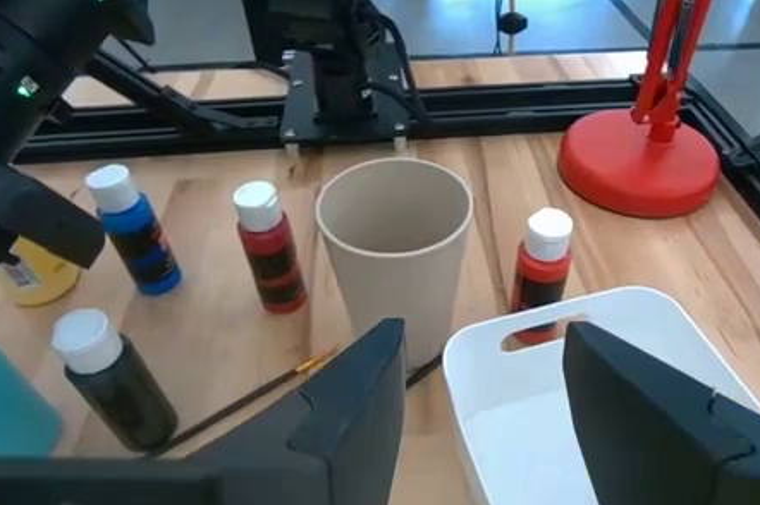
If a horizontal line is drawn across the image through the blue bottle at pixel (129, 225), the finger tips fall below it.
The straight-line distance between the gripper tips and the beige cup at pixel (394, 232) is 26 cm.
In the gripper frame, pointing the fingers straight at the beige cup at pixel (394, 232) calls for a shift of 4 cm to the left and 5 cm down.
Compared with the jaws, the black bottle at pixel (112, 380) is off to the left.
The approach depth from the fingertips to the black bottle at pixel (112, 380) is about 15 cm.
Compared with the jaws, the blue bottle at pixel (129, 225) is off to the left.
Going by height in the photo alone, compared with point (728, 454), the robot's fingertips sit higher.
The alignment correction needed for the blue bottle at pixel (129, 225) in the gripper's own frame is 22 cm to the left and 5 cm down.
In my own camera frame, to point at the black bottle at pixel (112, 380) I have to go down.
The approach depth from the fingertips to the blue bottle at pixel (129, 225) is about 27 cm.
